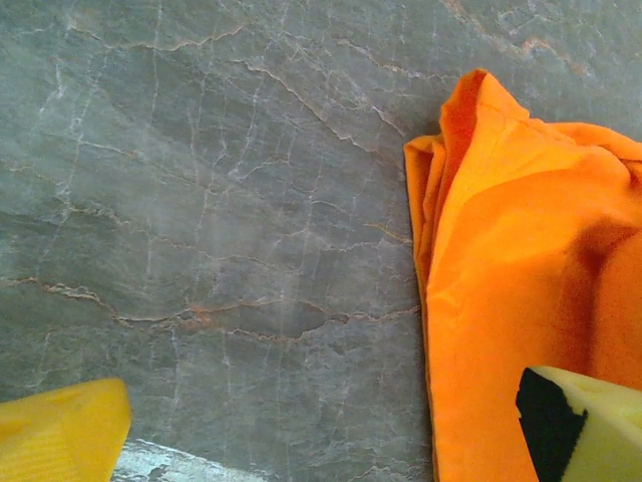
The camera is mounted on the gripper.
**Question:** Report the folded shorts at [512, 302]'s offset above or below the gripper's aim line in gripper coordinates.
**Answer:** 0.062 meters down

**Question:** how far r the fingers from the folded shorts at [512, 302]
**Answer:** 0.181 meters

